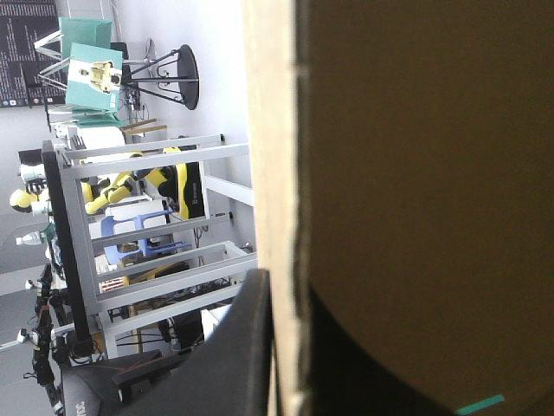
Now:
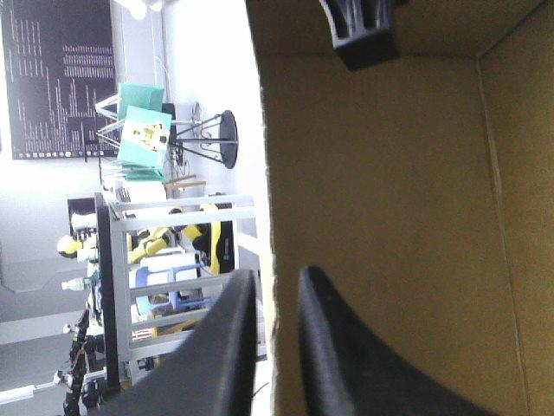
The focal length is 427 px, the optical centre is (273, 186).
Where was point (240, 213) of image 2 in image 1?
[207, 153]
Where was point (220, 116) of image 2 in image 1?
[177, 52]
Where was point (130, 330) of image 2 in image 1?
[96, 281]
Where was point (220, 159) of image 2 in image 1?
[180, 100]
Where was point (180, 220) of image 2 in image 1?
[140, 164]
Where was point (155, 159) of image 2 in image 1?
[108, 102]
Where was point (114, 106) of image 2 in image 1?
[57, 44]
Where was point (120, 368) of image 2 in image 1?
[90, 321]
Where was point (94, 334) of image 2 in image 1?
[60, 287]
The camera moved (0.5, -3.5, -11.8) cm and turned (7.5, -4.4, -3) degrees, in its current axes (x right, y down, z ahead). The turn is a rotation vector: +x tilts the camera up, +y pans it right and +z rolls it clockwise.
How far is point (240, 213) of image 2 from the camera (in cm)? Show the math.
In image 1: (207, 153)
Lens distortion: small
Without the rotation = (207, 153) rotated by (-7.5, 4.4, 3) degrees = (241, 207)
Shift in y = 207 - 213 = -6 px, too small to triangulate
Depth ≈ 189.7 cm
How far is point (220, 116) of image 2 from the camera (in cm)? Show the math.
In image 1: (177, 52)
Lens distortion: small
Without the rotation = (177, 52) rotated by (-7.5, 4.4, 3) degrees = (219, 109)
Shift in y = 109 - 116 = -7 px, too small to triangulate
Depth ≈ 349.9 cm
